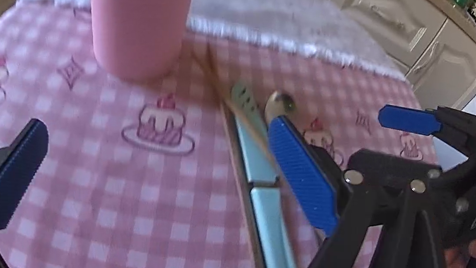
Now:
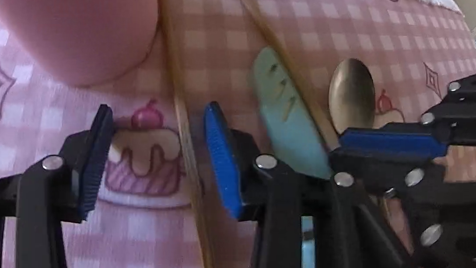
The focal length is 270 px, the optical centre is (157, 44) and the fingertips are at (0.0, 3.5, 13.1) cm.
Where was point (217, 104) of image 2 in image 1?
[207, 104]
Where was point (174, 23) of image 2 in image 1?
[187, 58]
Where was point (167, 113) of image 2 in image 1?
[177, 103]
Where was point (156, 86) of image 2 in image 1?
[173, 88]
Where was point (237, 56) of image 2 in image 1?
[222, 82]
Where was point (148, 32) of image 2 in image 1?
[174, 58]
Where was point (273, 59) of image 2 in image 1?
[243, 87]
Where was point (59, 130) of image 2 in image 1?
[112, 102]
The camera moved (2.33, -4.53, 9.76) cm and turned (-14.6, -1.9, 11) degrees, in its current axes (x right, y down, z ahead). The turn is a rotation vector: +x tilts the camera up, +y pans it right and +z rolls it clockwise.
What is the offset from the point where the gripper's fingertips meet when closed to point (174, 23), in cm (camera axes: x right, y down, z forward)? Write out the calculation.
Same point in image 1: (187, 58)
Lens distortion: small
With the camera's turn undone = (187, 58) rotated by (14.6, 1.9, -11) degrees = (192, -18)
Shift in y = -18 - 23 = -41 px
Pixels from centre = -18 - 44 = -62 px
Depth = (focal length × move down - pixels from centre × move ahead) / shift = (270 × (-4.53) - (-62) × 9.76) / (-41) = (-1223.1 - (-605.12)) / (-41) = -617.98 / (-41) = 15.1 cm
Right of the camera = (x - centre x) × depth / focal length = (174 - 157) × 15.1 / 270 = 1.0 cm
Down from the camera = (y - centre y) × depth / focal length = (23 - 44) × 15.1 / 270 = -1.2 cm
From the fingertips = (right, down, depth) - fingertips = (1.0, -1.2, 15.1) - (0.0, 3.5, 13.1) = (1.0, -4.7, 2.0) cm
Would closing now pinch that exact spot? no
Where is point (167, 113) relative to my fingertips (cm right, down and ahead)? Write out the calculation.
Same point in image 1: (177, 103)
Lens distortion: small
With the camera's turn undone = (177, 103) rotated by (14.6, 1.9, -11) degrees = (190, 28)
Shift in y = 28 - 113 = -85 px
Pixels from centre = 28 - 44 = -16 px
Depth = (focal length × move down - pixels from centre × move ahead) / shift = (270 × (-4.53) - (-16) × 9.76) / (-85) = (-1223.1 - (-156.16)) / (-85) = -1066.94 / (-85) = 12.6 cm
Right of the camera = (x - centre x) × depth / focal length = (167 - 157) × 12.6 / 270 = 0.5 cm
Down from the camera = (y - centre y) × depth / focal length = (113 - 44) × 12.6 / 270 = 3.2 cm
From the fingertips = (right, down, depth) - fingertips = (0.5, 3.2, 12.6) - (0.0, 3.5, 13.1) = (0.5, -0.3, -0.5) cm
Would closing now pinch that exact spot? yes
